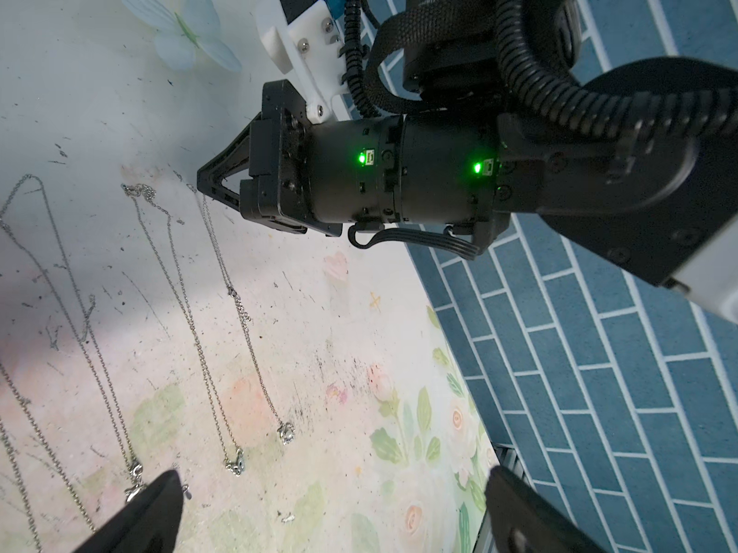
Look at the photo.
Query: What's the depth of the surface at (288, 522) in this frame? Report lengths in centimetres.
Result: Looks like 22.2 cm.
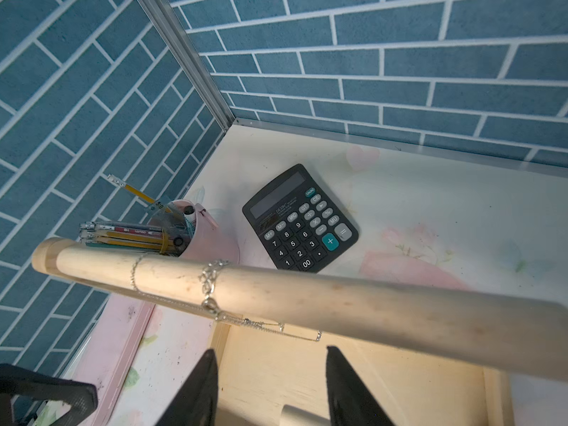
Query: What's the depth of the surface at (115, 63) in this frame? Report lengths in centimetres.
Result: Looks like 38.5 cm.
